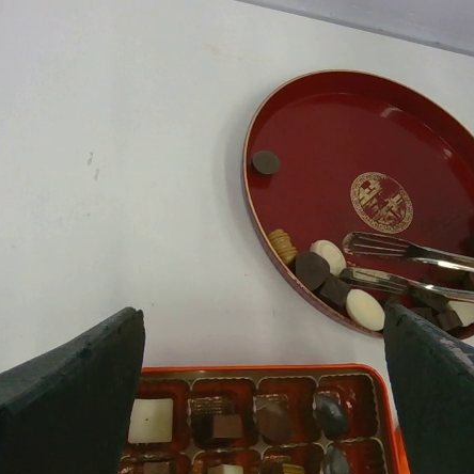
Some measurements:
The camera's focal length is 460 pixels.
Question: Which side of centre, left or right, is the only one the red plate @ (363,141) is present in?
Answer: right

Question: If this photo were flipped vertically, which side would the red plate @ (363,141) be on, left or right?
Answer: right

